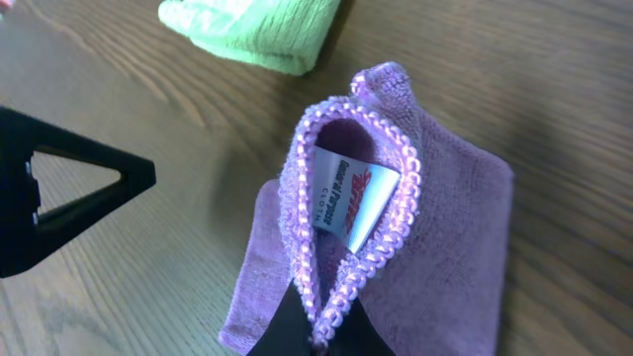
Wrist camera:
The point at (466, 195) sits 0.19 m from the camera.
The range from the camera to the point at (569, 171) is 0.18 m.
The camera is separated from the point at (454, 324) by 0.18 m.
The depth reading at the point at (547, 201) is 0.18 m.
